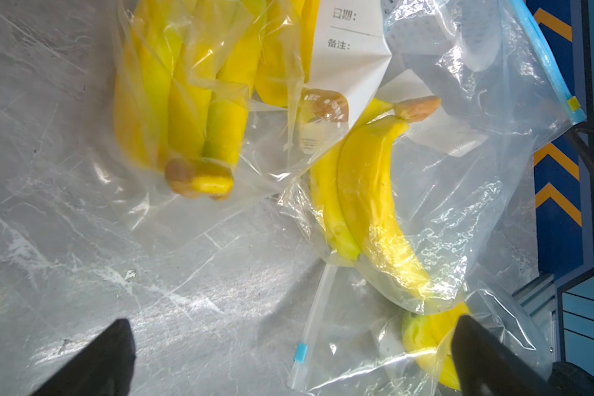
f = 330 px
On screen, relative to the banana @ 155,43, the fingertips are lower.
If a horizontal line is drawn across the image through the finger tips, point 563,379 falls below it.
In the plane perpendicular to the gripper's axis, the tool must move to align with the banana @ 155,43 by 7.1 cm to the left and 5.9 cm up.
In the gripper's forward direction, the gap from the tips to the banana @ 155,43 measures 10.7 cm.
